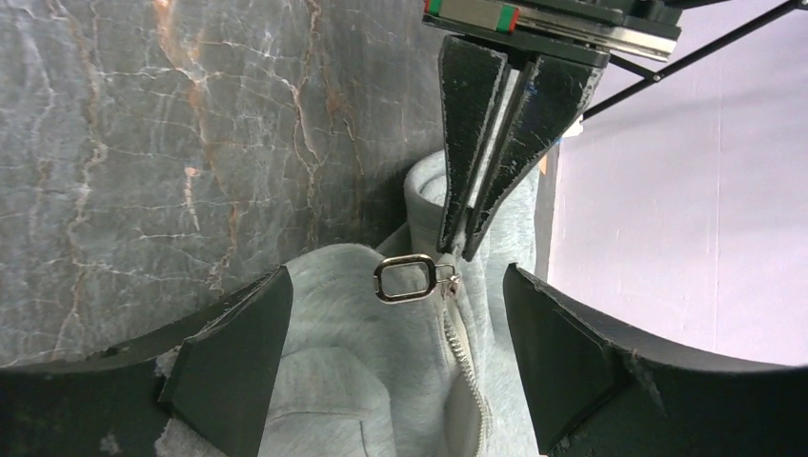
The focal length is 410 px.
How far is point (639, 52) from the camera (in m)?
0.13
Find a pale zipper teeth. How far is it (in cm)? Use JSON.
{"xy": [455, 345], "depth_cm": 17.4}
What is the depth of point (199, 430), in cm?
8.1
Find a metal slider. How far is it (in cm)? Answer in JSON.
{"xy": [425, 257], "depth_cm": 15.7}
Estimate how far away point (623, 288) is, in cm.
65.8
